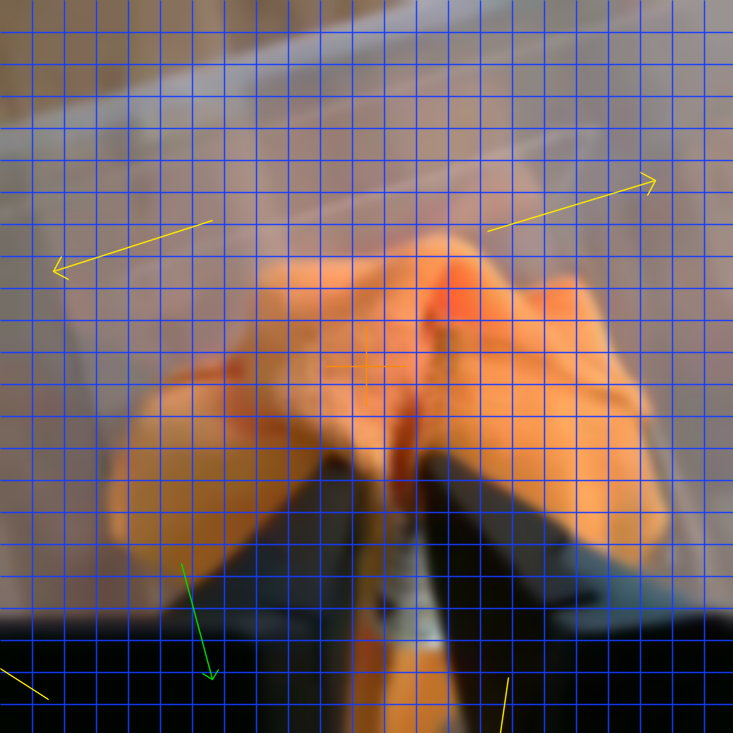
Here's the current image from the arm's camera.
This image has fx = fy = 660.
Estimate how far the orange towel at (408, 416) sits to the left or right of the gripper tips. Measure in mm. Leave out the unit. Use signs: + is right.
1
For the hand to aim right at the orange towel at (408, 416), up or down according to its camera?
up
